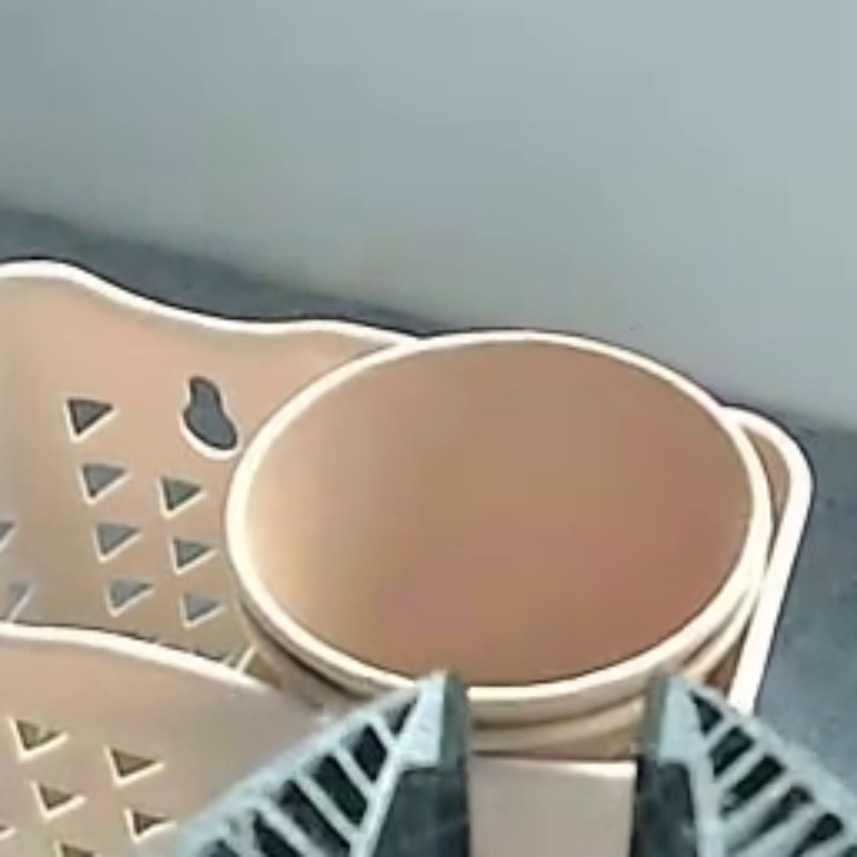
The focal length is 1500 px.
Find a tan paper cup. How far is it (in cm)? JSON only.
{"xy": [528, 511], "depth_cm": 24.9}
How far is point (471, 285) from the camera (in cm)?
51.4
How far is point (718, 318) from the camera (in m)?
0.484
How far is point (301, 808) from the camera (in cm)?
11.2
